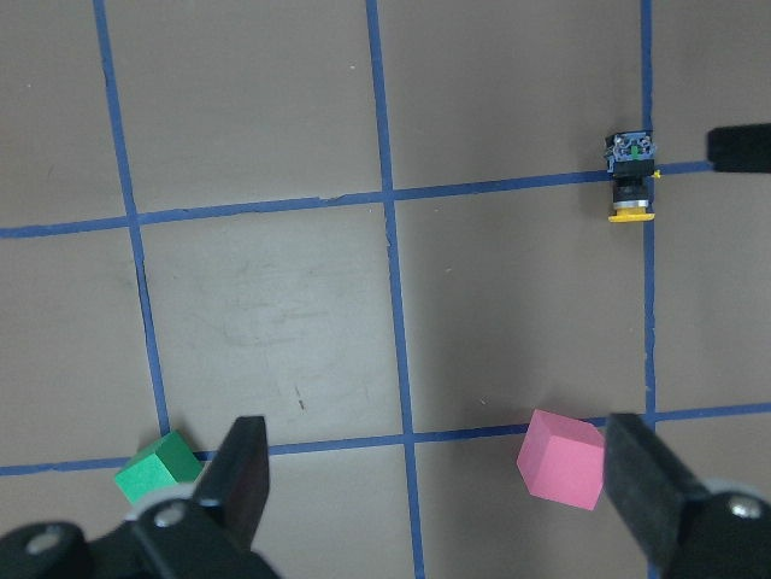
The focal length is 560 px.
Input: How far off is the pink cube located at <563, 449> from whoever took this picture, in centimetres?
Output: 49.1 centimetres.
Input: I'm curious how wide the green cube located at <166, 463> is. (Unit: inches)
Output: 1.7 inches.
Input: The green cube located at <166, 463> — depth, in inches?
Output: 20.3 inches.
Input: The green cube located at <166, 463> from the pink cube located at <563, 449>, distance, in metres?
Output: 0.358 metres.
